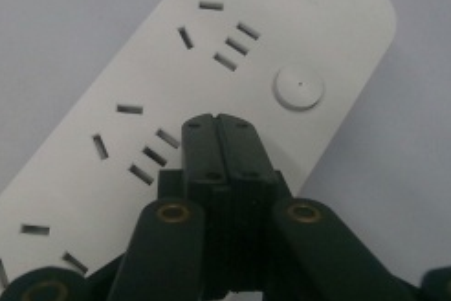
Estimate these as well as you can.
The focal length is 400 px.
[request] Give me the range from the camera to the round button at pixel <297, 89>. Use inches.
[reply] Around 4.6 in.
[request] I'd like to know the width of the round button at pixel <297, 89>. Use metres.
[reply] The round button at pixel <297, 89>: about 0.015 m.
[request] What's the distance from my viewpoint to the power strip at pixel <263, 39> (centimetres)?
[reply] Depth: 12.3 cm.
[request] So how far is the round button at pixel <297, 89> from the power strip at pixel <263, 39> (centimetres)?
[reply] The distance is about 1.9 cm.
